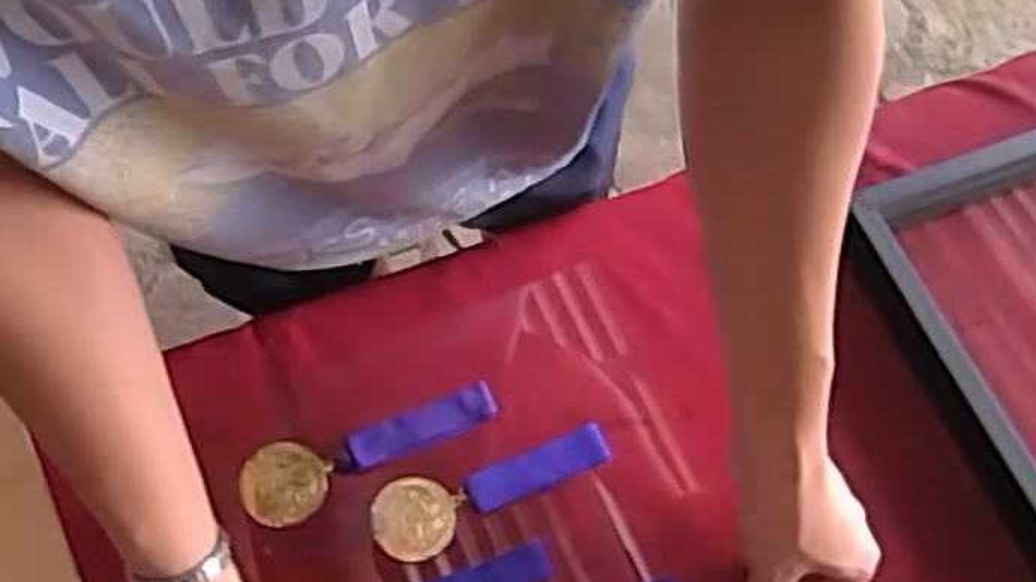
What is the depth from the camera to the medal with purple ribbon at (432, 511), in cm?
63.5
